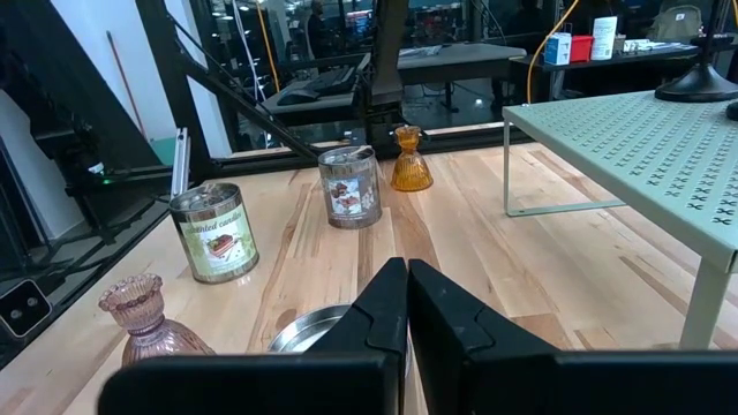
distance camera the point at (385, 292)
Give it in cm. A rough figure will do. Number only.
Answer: 8
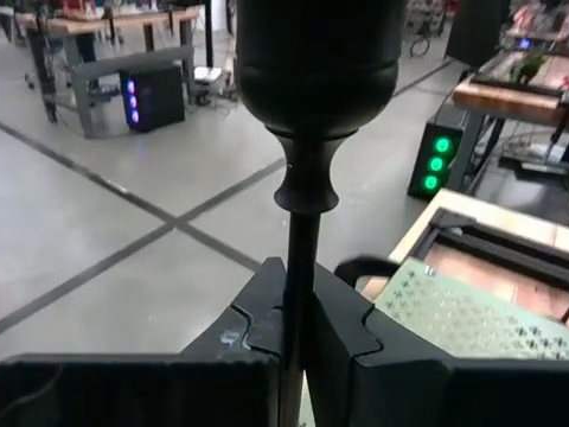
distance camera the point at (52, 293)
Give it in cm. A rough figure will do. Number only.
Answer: 160
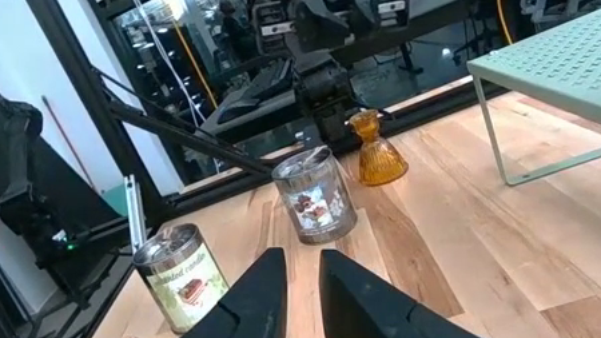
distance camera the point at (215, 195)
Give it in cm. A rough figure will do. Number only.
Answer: 79
